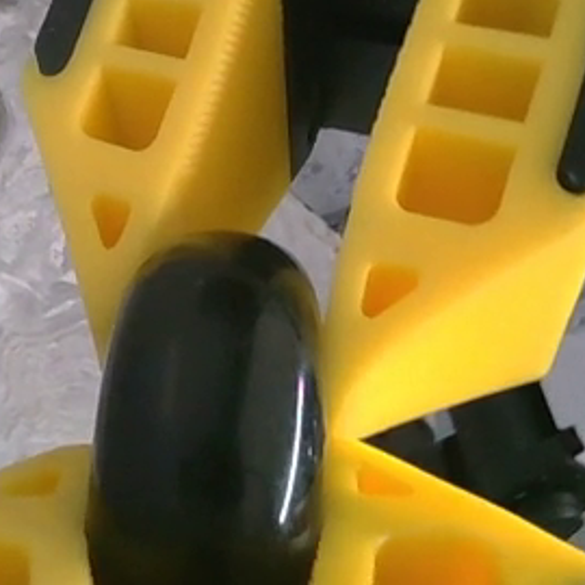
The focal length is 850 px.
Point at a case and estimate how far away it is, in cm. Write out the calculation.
Location: (209, 352)
Edge pixels: (94, 462), (321, 472)
Size in pixels = sqrt((321 - 94)**2 + (472 - 462)**2) = 227 px
True size ~ 1.9 cm
Depth = focal length * true size / size in pixels = 850 * 1.9 / 227 = 7.1 cm
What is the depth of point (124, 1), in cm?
11.1
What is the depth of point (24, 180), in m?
0.497
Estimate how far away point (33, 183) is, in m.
0.501
